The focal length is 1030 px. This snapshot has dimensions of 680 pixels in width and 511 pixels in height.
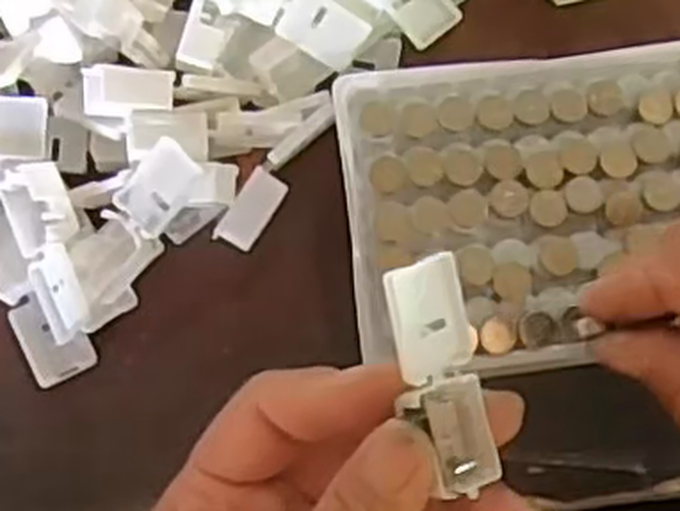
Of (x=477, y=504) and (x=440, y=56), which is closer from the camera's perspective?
(x=477, y=504)

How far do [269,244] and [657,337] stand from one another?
0.451ft

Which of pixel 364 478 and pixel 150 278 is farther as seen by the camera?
pixel 150 278

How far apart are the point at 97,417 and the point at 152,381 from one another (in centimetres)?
2.0

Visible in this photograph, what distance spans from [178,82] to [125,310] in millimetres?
74

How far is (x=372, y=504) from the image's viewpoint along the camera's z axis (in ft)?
0.764

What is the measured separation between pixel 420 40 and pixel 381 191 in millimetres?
57

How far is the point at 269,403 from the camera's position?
0.839ft

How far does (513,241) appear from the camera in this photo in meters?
0.309

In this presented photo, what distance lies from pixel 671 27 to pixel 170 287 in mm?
196

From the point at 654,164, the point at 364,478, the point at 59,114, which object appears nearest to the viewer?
the point at 364,478

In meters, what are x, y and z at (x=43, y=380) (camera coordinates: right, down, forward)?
(-0.093, 0.039, 0.328)

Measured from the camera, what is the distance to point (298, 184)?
34.0 cm

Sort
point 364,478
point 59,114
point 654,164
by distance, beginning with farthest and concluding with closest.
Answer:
point 59,114 → point 654,164 → point 364,478

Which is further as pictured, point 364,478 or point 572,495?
point 572,495

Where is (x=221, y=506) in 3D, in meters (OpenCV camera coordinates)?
(-0.029, 0.062, 0.260)

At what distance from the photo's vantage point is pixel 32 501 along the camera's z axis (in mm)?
327

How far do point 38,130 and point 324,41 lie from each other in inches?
3.71

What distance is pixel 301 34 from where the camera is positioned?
32.8 centimetres

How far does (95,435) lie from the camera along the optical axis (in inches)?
13.04

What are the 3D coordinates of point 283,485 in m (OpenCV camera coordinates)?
(-0.014, 0.060, 0.271)

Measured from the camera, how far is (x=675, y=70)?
320 millimetres

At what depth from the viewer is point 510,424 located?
0.249 metres
